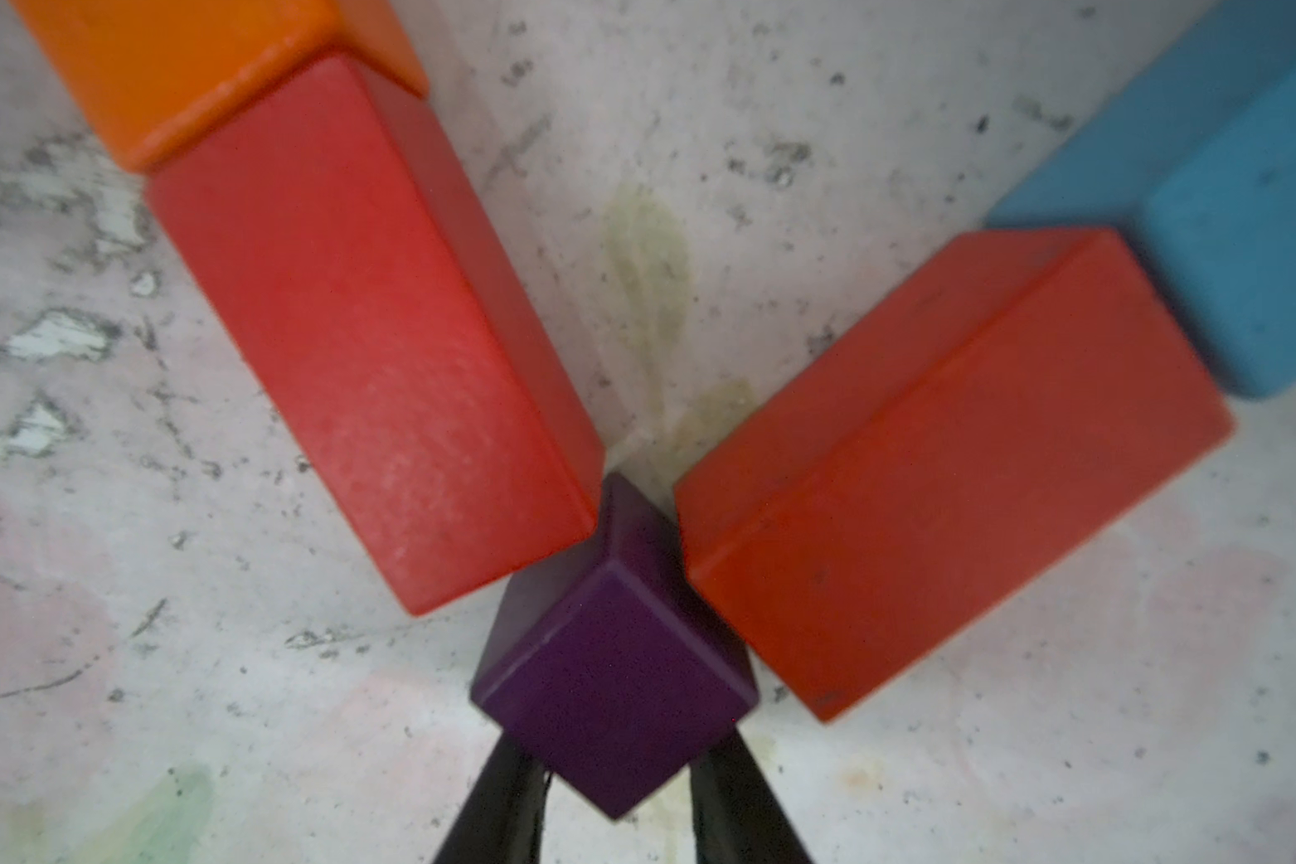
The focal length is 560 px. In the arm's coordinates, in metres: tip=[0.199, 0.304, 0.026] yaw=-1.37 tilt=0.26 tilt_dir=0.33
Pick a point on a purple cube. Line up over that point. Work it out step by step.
Purple cube: pixel (613, 686)
Spot straight below the gripper: (615, 729)
Error right in the picture ≈ 0.000 m
Error up in the picture ≈ 0.020 m
Picture right, in the arm's axes = (cos(yaw), sin(yaw)) = (cos(-1.37), sin(-1.37)) = (0.199, -0.980)
Picture up, in the arm's axes = (-sin(yaw), cos(yaw)) = (0.980, 0.199)
Move = error right × picture right + error up × picture up = 0.000 × (0.199, -0.980) + 0.020 × (0.980, 0.199) = (0.020, 0.004) m
New position = tip + move = (0.199, 0.304) + (0.020, 0.004) = (0.219, 0.308) m
Length of the move = √(0.020² + 0.004²) = 0.02040 m
Lined up before moving (within 0.02 m)? 0.02040 ≥ 0.02, so no
